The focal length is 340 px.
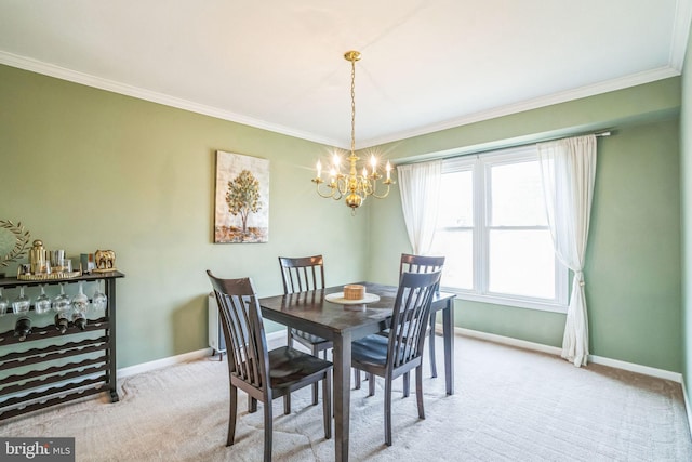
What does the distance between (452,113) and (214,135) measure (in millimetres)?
2585

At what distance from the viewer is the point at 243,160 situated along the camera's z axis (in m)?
3.80

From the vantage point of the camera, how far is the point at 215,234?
3.60 metres

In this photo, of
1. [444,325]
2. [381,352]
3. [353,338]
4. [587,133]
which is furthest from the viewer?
[587,133]

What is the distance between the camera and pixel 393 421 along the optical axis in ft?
7.61

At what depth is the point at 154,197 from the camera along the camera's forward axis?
3209 mm

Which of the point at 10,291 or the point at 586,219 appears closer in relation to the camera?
the point at 10,291

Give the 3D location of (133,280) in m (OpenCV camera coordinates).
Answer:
(-1.92, 0.45, 3.07)

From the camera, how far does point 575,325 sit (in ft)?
10.8

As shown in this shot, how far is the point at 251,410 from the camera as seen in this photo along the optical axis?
242 cm

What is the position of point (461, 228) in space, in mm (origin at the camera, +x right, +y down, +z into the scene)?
(1469, -28, 4336)

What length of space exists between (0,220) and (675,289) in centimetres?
542

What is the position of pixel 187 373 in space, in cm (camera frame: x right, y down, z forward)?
(-144, 130, 309)

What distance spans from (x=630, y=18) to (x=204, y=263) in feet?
12.8

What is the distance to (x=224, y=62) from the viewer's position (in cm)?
262

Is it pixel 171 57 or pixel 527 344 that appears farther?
pixel 527 344

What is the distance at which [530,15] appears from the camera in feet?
6.77

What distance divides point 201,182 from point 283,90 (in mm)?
1269

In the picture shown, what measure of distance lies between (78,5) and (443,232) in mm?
4031

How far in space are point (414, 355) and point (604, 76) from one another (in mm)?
2790

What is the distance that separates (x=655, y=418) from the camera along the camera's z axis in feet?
7.70

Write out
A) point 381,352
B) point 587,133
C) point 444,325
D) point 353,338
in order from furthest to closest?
1. point 587,133
2. point 444,325
3. point 381,352
4. point 353,338
